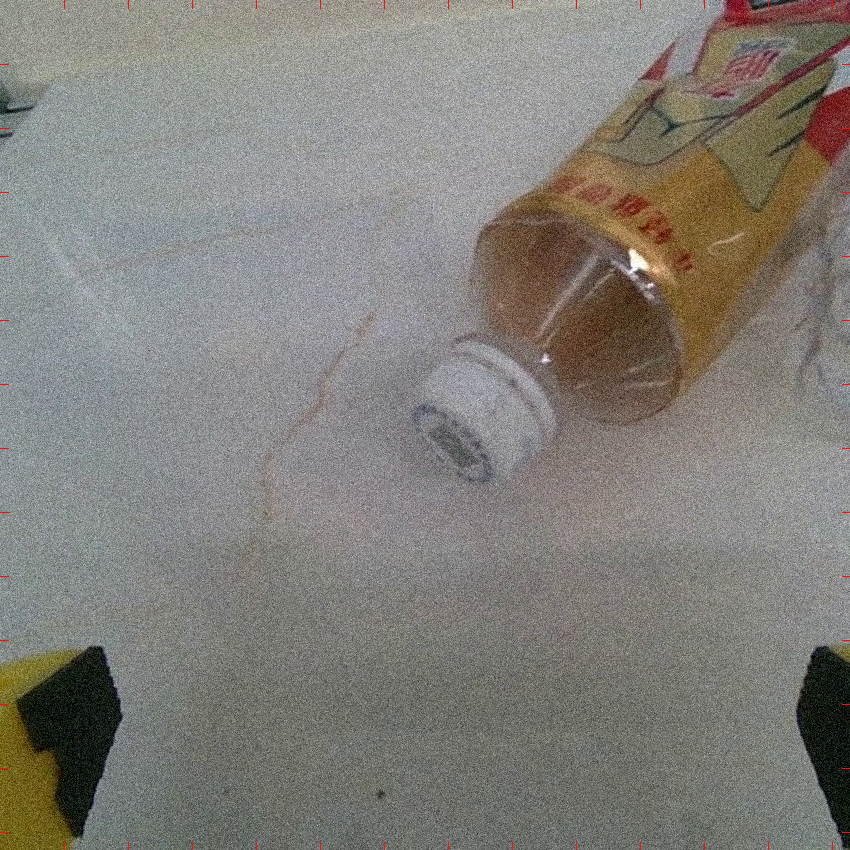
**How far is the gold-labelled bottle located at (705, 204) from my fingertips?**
4.5 inches

